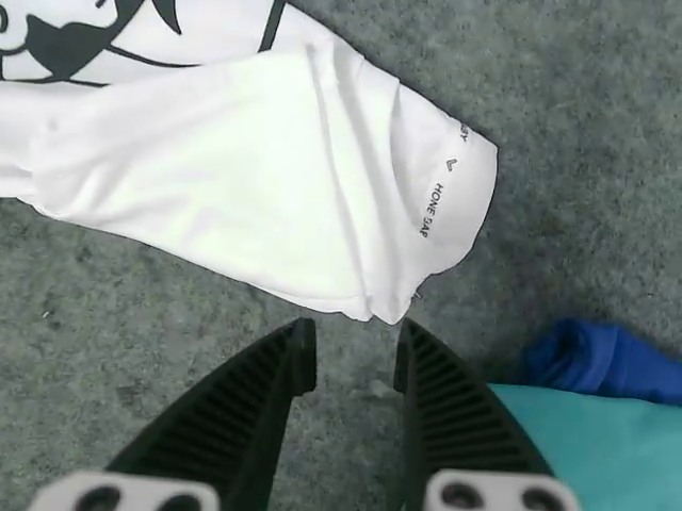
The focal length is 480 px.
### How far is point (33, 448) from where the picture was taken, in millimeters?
222

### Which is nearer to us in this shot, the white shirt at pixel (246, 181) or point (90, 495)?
point (90, 495)

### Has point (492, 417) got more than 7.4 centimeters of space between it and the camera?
Yes.

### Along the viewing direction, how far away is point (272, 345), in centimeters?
11.8

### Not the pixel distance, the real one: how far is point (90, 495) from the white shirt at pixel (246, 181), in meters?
0.155

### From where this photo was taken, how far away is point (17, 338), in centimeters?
21.4

